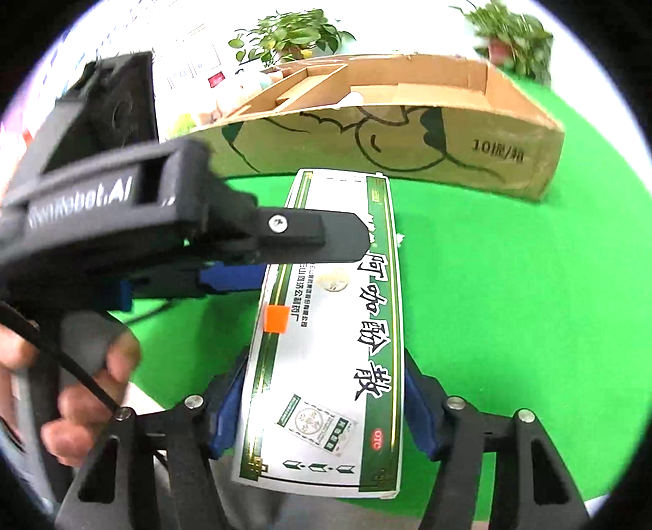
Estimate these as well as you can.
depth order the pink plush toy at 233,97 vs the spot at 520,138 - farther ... pink plush toy at 233,97
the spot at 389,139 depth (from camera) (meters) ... 0.184
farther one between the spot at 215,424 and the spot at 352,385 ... spot at 352,385
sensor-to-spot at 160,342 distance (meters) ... 0.160
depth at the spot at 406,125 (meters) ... 0.168
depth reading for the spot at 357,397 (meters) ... 0.081
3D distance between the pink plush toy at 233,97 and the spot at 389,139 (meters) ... 0.201
